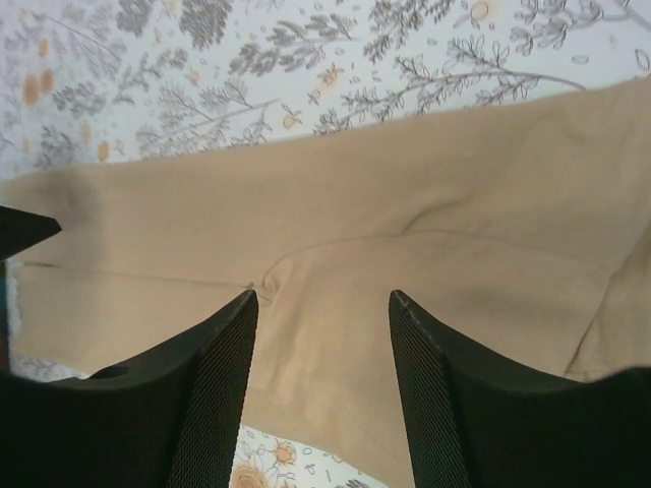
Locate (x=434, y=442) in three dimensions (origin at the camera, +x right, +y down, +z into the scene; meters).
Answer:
(0.024, 0.042, 0.086)

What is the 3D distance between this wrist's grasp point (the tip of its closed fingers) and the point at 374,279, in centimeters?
10.9

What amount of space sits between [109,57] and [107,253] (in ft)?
0.638

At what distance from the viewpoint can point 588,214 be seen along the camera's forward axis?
7.59 inches

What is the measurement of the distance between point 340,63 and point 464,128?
9.4 centimetres

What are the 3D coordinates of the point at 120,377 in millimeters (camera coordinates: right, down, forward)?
(-37, 23, 71)

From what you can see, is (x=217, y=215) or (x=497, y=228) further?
(x=217, y=215)

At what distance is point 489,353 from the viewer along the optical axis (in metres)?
0.089

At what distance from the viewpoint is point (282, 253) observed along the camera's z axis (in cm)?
29.0

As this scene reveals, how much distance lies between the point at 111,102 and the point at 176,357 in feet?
1.285

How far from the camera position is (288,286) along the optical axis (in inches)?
11.36

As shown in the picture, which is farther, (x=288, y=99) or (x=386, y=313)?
(x=288, y=99)

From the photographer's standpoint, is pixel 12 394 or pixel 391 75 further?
pixel 391 75

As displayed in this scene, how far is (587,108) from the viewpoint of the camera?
19.0 centimetres

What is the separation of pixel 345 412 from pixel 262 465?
9.5 centimetres

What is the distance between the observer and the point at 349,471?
0.271 metres

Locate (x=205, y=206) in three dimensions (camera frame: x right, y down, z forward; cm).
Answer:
(-9.9, -3.4, 32.8)

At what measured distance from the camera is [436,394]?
3.35 inches

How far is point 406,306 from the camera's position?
12.4 cm

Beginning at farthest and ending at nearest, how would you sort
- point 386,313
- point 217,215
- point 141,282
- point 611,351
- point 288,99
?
point 141,282 > point 217,215 > point 288,99 > point 386,313 > point 611,351

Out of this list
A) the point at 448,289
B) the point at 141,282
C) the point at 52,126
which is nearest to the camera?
the point at 448,289

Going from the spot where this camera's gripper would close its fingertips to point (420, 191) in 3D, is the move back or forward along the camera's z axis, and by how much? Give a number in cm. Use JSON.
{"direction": "forward", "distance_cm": 8.6}

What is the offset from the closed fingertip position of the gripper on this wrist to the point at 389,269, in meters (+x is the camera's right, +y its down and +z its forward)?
(0.041, -0.006, 0.099)

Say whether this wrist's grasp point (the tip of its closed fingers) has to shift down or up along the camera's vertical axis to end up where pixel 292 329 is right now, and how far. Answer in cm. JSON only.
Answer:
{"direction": "down", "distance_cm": 4.0}

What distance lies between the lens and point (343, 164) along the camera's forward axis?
0.261 metres

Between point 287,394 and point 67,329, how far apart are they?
31.4 cm

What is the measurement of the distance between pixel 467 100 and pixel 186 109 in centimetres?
23.0
